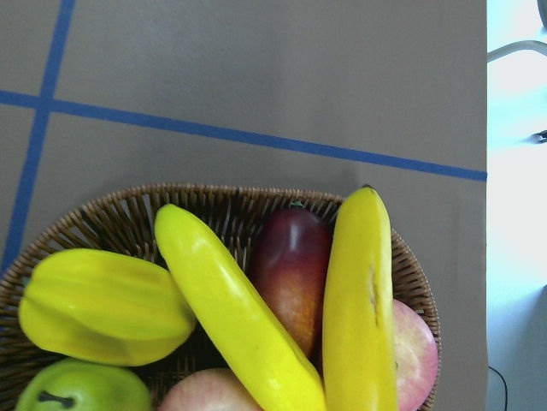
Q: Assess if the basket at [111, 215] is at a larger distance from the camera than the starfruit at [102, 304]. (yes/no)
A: Yes.
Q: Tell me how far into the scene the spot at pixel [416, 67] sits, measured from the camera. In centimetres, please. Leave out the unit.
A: 36.6
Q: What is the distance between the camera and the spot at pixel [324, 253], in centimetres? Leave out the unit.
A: 22.7
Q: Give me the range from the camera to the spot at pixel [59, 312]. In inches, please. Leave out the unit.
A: 7.8
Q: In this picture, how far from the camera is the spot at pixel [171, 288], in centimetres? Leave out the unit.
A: 22.1
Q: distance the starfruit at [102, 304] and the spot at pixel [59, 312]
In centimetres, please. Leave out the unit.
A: 2.1
